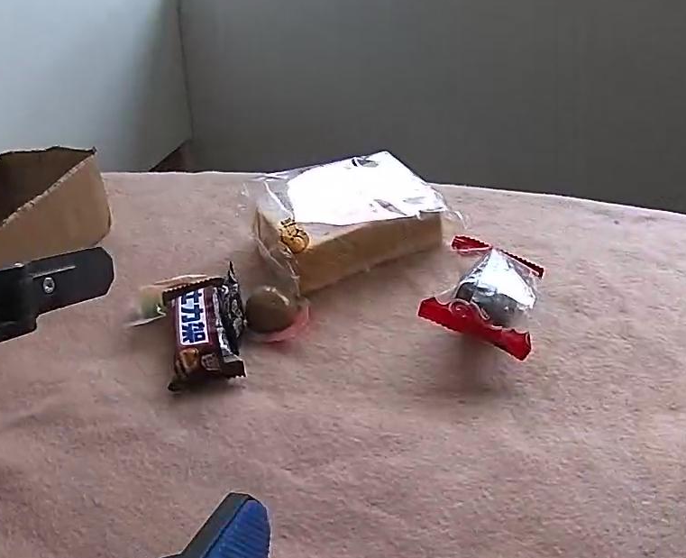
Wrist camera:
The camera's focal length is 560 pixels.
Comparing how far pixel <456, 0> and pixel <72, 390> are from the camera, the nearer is pixel <72, 390>.
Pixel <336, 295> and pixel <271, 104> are 64.8 cm apart.
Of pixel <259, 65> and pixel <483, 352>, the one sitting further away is pixel <259, 65>.
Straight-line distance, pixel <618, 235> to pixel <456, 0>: 52.1 cm.
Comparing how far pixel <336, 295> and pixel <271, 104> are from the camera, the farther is pixel <271, 104>.
